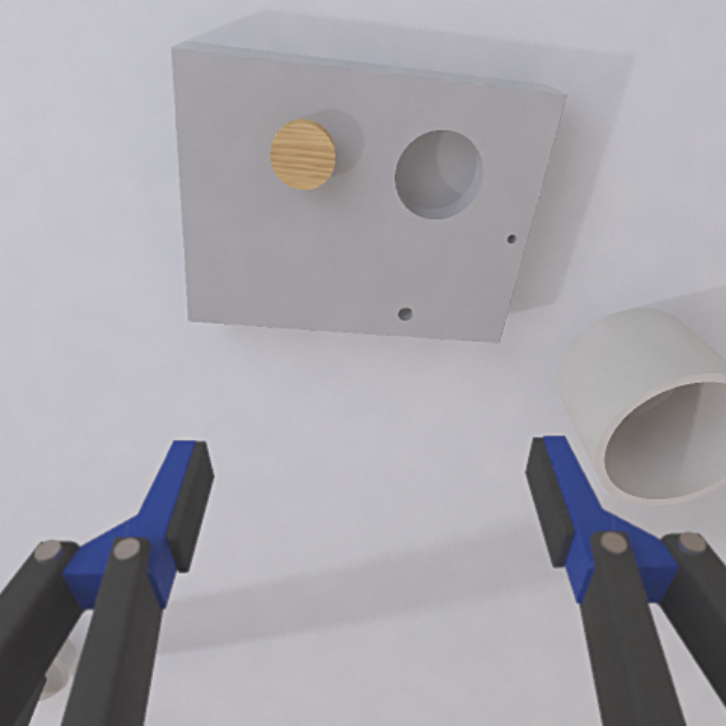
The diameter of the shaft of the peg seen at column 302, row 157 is 0.026 m.
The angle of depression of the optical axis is 57 degrees.
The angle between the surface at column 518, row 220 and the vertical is 90 degrees.
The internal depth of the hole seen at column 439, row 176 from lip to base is 0.014 m.
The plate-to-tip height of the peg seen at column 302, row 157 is 0.009 m.
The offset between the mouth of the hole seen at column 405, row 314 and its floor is 0.006 m.
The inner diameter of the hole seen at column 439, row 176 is 0.038 m.
